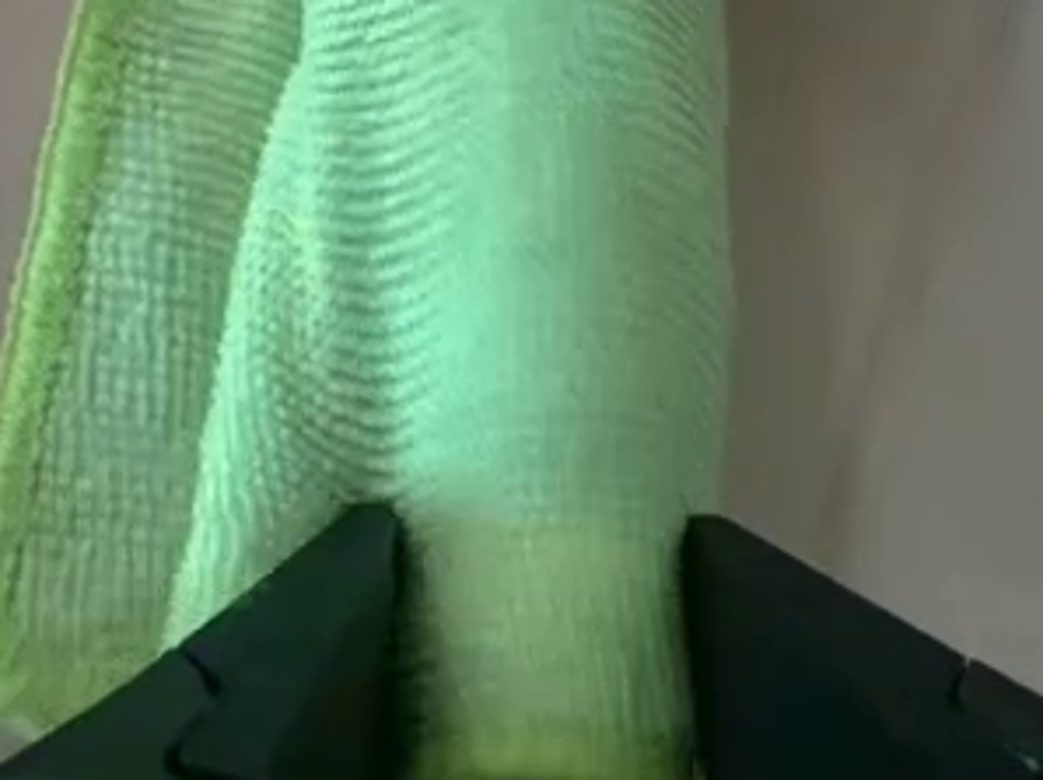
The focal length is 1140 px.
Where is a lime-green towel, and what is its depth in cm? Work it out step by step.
Pixel: (376, 281)
Edge pixels: (27, 250), (724, 310)
Apparent span = √((724 - 27)² + (310 - 250)²) = 700 px
Real span ≈ 6.8 cm
Distance = focal length · real span / apparent span = 1140 · 6.8 / 700 = 11.1 cm
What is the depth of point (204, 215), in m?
0.113
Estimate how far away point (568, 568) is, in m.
0.096
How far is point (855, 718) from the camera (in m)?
0.071
